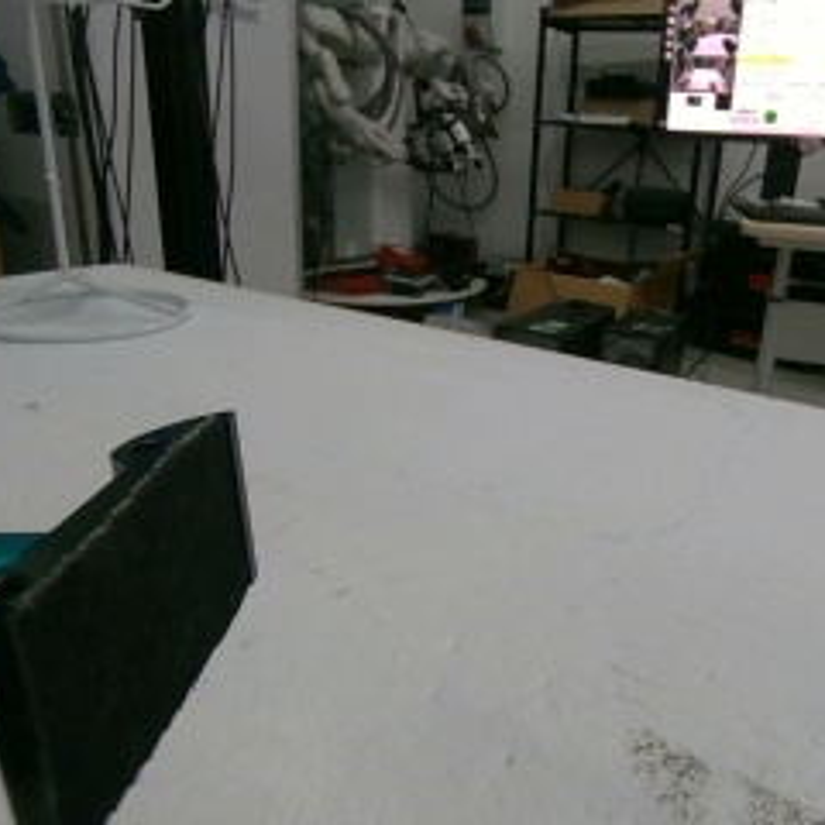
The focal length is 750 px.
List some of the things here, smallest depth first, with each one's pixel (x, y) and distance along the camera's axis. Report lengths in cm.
black box: [562, 324], 176.7 cm
black box: [647, 342], 180.2 cm
cardboard box: [627, 287], 258.7 cm
white desk: [376, 300], 303.2 cm
cardboard box: [644, 111], 303.8 cm
black metal shelf: [555, 125], 310.5 cm
cardboard box: [565, 201], 320.0 cm

